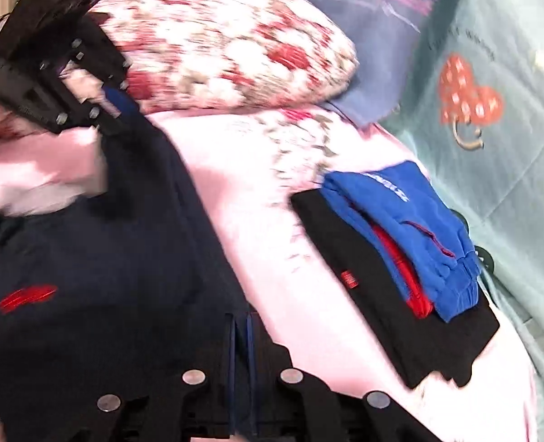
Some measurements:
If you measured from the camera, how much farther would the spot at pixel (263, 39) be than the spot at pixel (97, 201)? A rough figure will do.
approximately 19 cm
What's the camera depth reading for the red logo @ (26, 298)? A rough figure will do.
approximately 16 cm
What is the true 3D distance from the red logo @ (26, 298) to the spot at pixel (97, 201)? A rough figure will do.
approximately 12 cm
